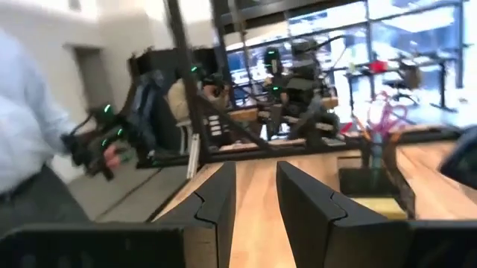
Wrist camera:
The purple-handled scissors lies to the gripper's right.
Counting only the direction the gripper points, the purple-handled scissors is ahead of the jaw tips by 33.5 centimetres.
